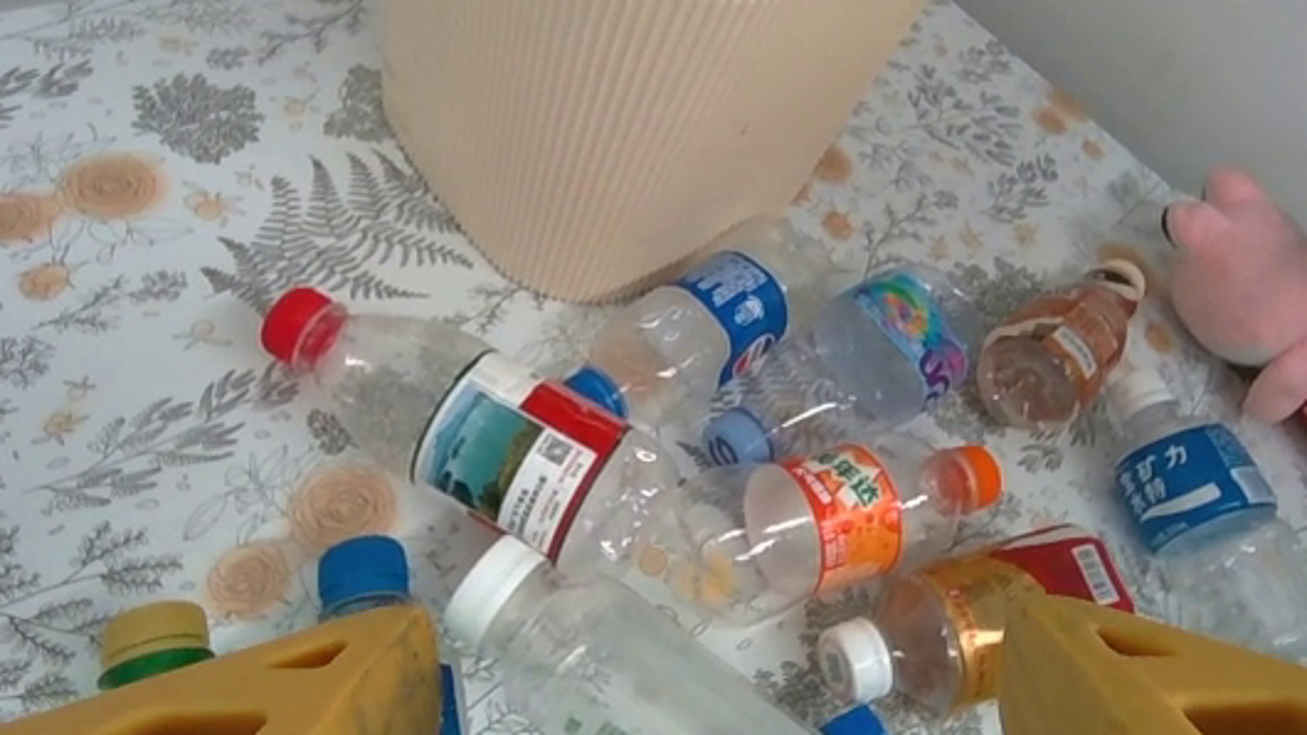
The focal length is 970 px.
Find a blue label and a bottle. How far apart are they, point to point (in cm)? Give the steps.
Blue label: pixel (1189, 479), depth ≈ 47.0 cm
Bottle: pixel (1046, 361), depth ≈ 48.2 cm
Gap across the image ≈ 8.7 cm
Depth gap = 48.2 - 47.0 = 1.2 cm
Distance = sqrt(gap across the image^2 + depth gap^2) = sqrt(8.7^2 + 1.2^2) = 8.8 cm
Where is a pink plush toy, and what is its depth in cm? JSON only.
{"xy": [1256, 289], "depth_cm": 56.6}
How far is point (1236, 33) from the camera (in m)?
0.779
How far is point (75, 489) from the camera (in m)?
0.359
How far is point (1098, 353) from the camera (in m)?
0.494
